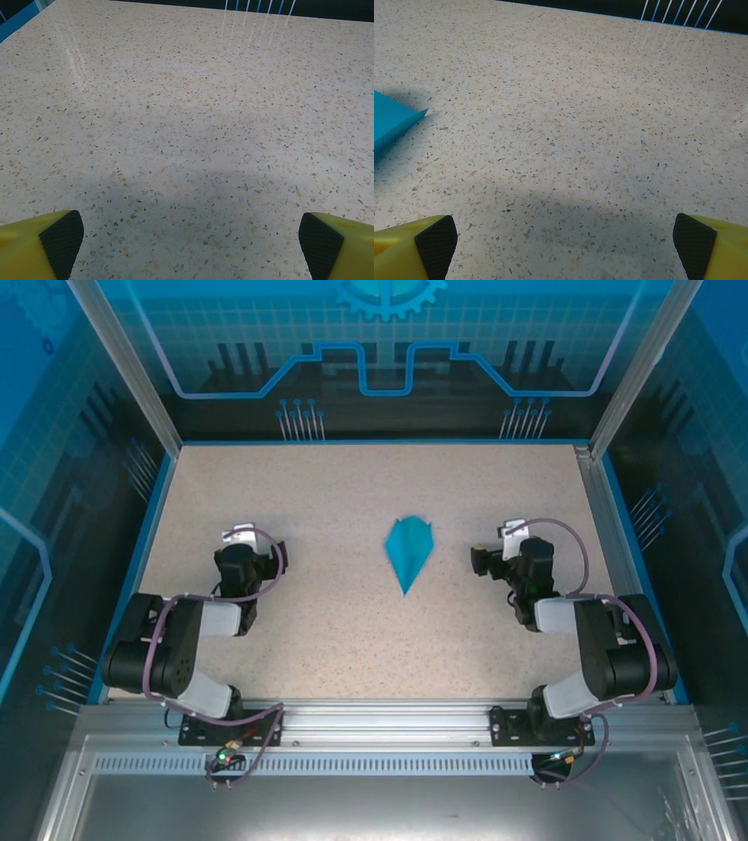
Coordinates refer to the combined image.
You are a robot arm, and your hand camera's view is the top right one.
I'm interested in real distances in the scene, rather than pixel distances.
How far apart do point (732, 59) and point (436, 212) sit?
0.398 m

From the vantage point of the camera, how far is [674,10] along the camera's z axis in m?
0.374

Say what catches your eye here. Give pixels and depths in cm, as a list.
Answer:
- plane [388,122]: 18.6 cm

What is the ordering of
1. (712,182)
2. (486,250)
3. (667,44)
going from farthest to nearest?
(667,44) > (712,182) > (486,250)

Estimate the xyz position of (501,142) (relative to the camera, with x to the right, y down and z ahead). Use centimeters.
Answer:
(-5.4, 0.0, 20.4)

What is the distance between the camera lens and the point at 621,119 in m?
0.231

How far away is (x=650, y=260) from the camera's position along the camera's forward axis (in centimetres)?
15.2

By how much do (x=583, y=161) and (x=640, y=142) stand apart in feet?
0.195

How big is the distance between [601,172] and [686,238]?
11.0 cm

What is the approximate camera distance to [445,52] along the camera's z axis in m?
0.284

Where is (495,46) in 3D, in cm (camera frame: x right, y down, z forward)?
(-8.7, -12.5, 29.7)

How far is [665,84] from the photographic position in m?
0.271

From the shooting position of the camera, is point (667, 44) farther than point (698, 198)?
Yes

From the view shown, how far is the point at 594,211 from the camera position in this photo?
0.560ft

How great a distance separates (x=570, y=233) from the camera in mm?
160

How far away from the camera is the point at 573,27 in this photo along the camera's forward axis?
1.122 feet

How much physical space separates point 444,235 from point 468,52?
0.260m
